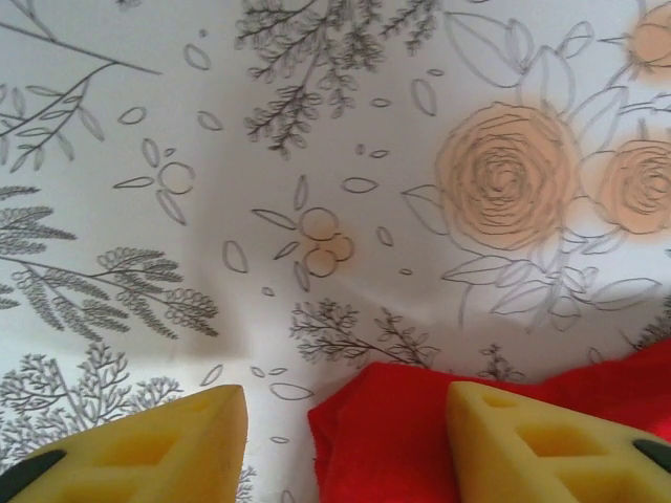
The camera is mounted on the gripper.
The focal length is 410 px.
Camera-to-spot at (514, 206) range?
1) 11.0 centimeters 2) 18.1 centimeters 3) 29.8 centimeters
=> 1)
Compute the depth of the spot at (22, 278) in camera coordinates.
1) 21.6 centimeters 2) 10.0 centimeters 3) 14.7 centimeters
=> 2)
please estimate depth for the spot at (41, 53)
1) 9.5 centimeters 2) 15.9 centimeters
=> 1)
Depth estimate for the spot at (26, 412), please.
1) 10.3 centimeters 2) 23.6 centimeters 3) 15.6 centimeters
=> 1)
